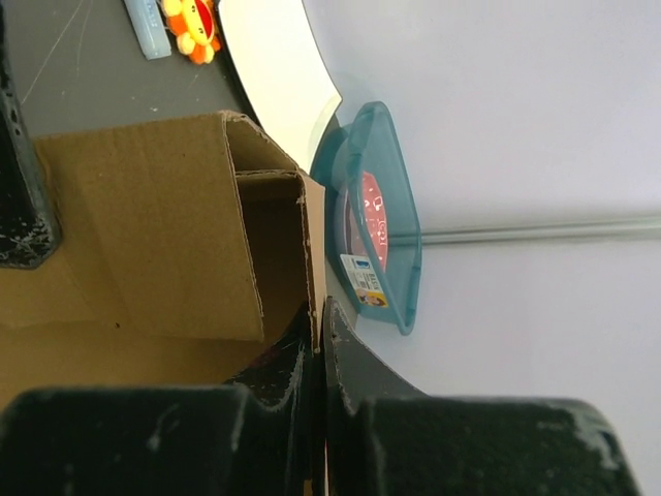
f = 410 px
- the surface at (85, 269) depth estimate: 127 mm.
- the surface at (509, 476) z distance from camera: 29 mm.
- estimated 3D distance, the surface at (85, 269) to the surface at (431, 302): 685 mm.
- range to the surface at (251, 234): 165 mm.
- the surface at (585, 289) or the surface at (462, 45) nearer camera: The surface at (462, 45).
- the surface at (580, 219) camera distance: 737 mm.
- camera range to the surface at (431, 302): 753 mm.
